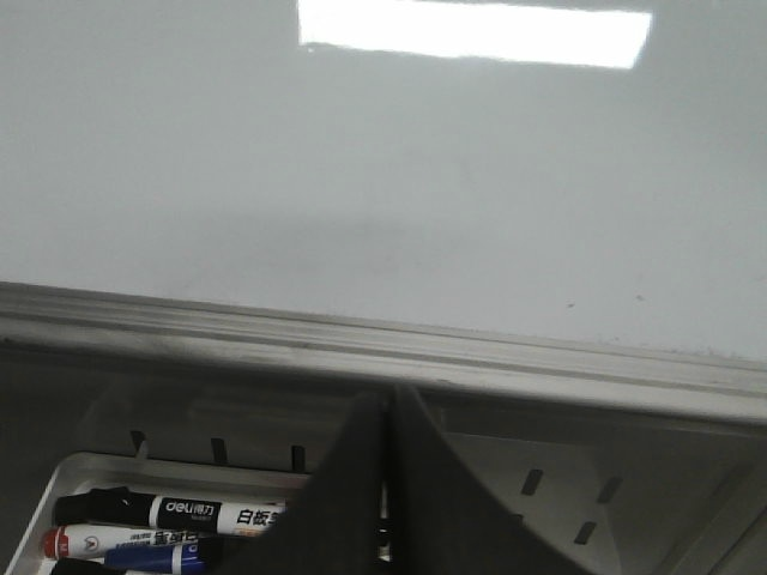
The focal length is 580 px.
The arm brings its fingertips to the marker at column 100, row 506 by translating the gripper 13.9 cm to the left, 13.5 cm down and 13.3 cm forward.
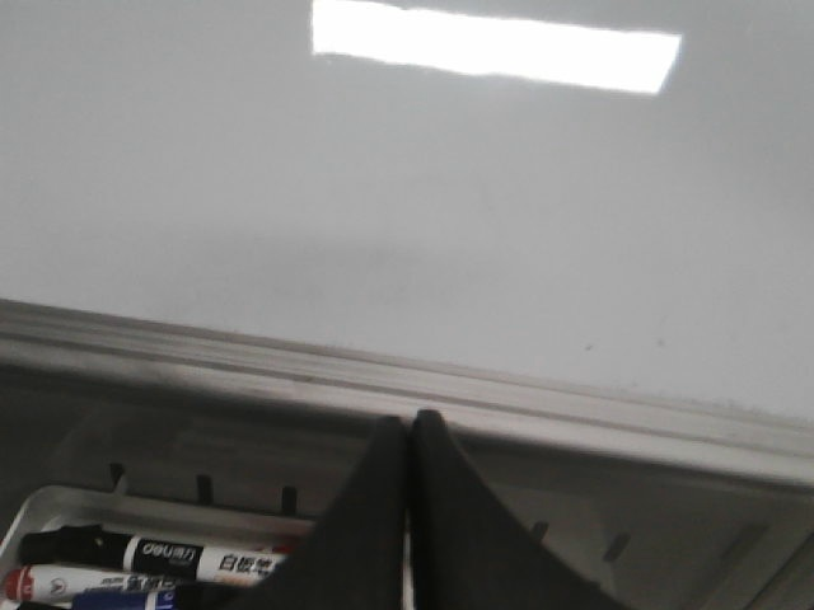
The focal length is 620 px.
The arm brings its fingertips to the marker at column 32, row 583 by translating the gripper 16.2 cm to the left, 14.1 cm down and 11.1 cm forward.
